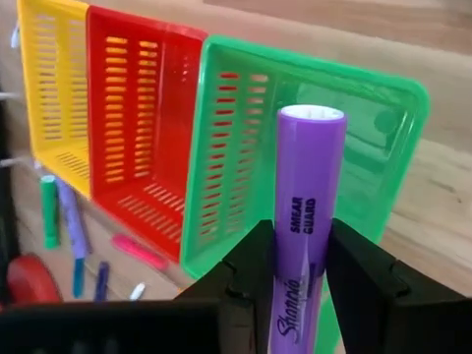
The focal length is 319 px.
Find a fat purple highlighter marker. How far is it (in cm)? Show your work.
Position in the image: (307, 187)
Opposite edges: (275, 228), (330, 230)
Span in pixels = √((330 − 275)² + (230 − 228)²) = 55 px
Physical span ≈ 1.5 cm
Distance = focal length × physical span ÷ span in pixels = 319 × 1.5 ÷ 55 = 8.7 cm
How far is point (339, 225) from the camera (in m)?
0.097
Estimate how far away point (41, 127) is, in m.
0.310
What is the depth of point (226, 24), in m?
0.221
